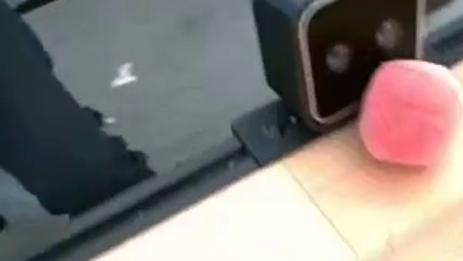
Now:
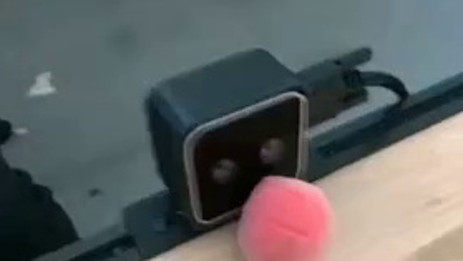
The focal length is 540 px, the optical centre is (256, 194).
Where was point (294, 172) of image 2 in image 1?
[414, 56]
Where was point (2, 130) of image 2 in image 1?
[95, 115]
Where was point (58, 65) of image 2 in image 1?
[137, 56]
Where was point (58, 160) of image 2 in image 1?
[147, 144]
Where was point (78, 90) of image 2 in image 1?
[160, 75]
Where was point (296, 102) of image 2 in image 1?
out of view
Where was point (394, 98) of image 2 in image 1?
out of view
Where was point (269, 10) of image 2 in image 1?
out of view
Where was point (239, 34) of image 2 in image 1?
hidden
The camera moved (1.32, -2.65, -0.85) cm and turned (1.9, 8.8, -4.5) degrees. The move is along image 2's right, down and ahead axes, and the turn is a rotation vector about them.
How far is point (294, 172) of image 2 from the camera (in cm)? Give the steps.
In image 1: (414, 56)
Lens distortion: small
With the camera's turn undone = (414, 56) rotated by (-1.9, -8.8, 4.5) degrees = (336, 88)
Disparity in y = 88 − 172 = -84 px
Pixels from centre = 88 − 194 = -106 px
Depth = (focal length × move down − pixels from centre × move ahead) ÷ disparity = (540 × (-2.65) − (-106) × (-0.85)) ÷ (-84) = (-1431 − 90.1) ÷ (-84) = -1521.1 ÷ (-84) = 18.1 cm
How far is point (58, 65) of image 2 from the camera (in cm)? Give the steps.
In image 1: (137, 56)
Lens distortion: small
With the camera's turn undone = (137, 56) rotated by (-1.9, -8.8, 4.5) degrees = (59, 57)
Disparity in y = 57 − 65 = -8 px, too small to triangulate
Estimated depth ≈ 150.1 cm
